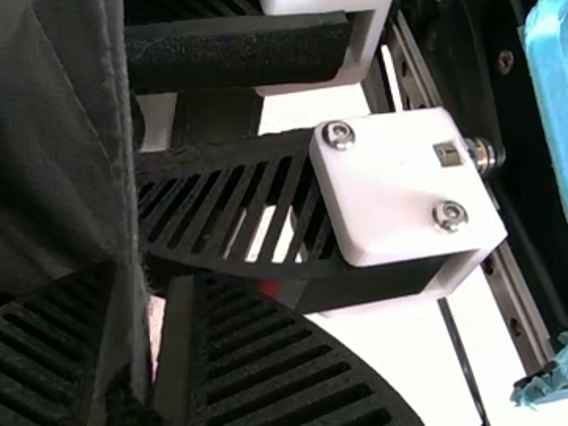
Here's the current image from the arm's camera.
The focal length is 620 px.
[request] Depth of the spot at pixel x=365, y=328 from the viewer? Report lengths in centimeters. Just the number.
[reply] 51.4
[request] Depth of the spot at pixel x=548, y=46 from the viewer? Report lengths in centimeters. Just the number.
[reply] 14.5
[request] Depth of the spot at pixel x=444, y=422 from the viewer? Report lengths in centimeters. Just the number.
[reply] 56.5
